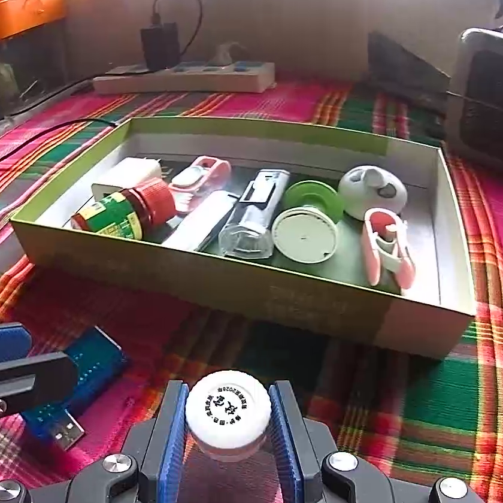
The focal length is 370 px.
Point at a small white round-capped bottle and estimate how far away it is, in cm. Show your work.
Pixel: (227, 408)
Edges: (185, 404), (268, 425)
Size in the image = sqrt((268 - 185)**2 + (425 - 404)**2) = 86 px
True size ~ 2.6 cm
Distance = focal length * true size / size in the image = 370 * 2.6 / 86 = 11.2 cm
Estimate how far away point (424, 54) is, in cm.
35.8
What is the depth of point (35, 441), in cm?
13.7
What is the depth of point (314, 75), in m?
0.452
